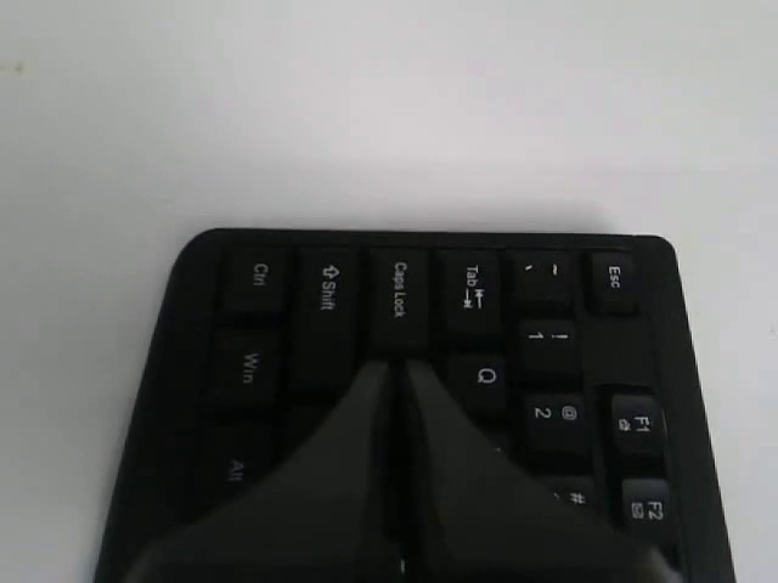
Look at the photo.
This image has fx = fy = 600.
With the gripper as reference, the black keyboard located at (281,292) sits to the left.
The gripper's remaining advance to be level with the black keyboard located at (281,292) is 0.044 metres.
